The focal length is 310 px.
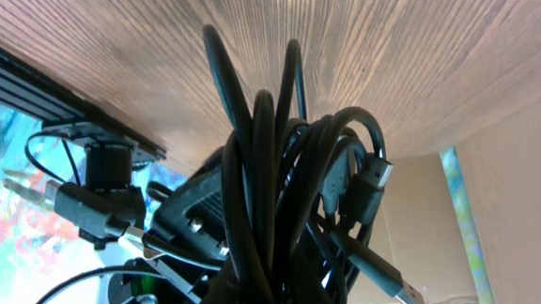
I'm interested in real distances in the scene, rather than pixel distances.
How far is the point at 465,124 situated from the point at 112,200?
0.711 meters

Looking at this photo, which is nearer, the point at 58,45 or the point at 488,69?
the point at 58,45

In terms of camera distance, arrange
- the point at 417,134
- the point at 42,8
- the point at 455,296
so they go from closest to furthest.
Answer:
the point at 42,8 → the point at 417,134 → the point at 455,296

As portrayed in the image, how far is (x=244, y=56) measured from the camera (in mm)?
326

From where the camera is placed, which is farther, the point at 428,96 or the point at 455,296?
the point at 455,296

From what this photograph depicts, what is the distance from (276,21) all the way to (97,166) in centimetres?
32.5

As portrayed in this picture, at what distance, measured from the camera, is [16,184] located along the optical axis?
1047mm

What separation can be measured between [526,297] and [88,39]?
0.939 meters

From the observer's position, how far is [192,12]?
0.834ft

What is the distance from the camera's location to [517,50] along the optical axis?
375mm

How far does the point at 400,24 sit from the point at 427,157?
0.763m

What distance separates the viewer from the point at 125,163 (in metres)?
0.455

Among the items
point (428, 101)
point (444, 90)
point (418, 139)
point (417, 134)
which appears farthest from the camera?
point (418, 139)

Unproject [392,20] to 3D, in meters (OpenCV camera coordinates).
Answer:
(0.118, -0.128, 0.291)

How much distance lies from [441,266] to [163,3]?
0.959 metres

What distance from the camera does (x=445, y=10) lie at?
28.5 centimetres

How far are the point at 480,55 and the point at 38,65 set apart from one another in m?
0.502

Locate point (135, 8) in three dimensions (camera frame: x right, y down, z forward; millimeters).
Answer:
(-108, -115, 243)

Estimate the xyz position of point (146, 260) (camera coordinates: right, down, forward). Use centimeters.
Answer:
(-7.6, 6.7, 18.9)

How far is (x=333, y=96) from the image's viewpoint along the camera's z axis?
45.0cm

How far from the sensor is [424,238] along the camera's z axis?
89.0 cm

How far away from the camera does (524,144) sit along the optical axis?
24.72 inches

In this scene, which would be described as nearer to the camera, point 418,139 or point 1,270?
point 418,139
